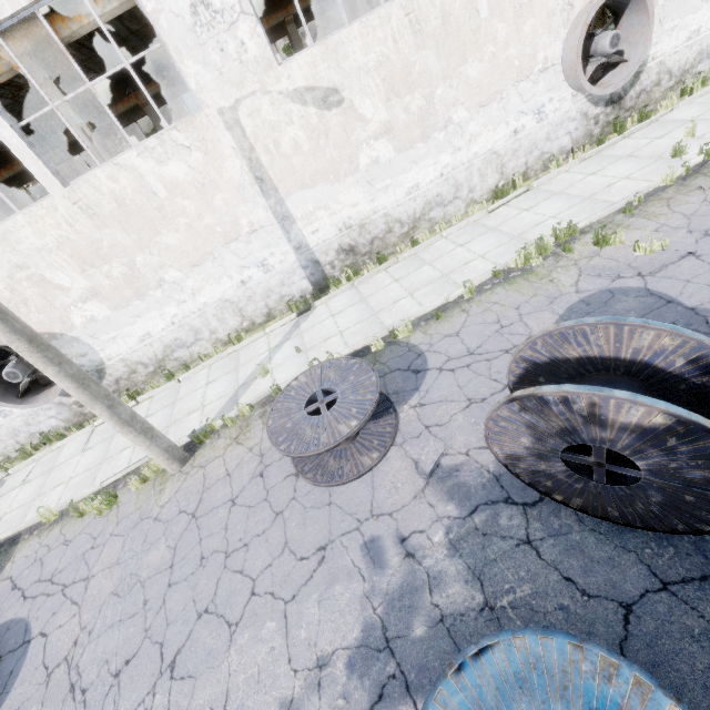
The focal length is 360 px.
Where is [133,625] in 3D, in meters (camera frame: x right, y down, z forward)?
(-3.29, 4.02, 5.28)

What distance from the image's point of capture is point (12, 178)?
2184 cm

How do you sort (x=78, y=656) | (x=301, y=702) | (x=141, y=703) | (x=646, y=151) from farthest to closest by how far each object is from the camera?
1. (x=646, y=151)
2. (x=78, y=656)
3. (x=141, y=703)
4. (x=301, y=702)

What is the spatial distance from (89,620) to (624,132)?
55.2 ft

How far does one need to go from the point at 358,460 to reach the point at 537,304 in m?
4.45

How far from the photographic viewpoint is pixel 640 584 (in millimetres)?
3350

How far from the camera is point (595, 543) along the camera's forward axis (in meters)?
3.72

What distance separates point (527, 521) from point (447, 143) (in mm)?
9756

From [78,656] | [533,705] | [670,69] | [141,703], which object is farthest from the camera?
[670,69]

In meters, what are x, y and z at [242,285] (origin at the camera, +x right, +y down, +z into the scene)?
(-3.33, -2.05, 10.48)

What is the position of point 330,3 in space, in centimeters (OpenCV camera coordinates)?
(-151, -2120, 2144)

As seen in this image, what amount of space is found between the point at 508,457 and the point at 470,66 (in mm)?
10055

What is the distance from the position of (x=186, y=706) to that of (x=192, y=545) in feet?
6.96

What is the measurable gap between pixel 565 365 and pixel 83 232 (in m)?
10.8

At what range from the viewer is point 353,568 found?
4.56m

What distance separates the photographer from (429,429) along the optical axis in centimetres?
565

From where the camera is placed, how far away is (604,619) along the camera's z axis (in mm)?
3277

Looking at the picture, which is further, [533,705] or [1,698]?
[1,698]

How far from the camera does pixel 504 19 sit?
28.8ft

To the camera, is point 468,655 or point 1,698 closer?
point 468,655

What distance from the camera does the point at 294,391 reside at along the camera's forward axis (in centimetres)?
641

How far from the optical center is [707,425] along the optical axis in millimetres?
2383

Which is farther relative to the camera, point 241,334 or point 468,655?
point 241,334
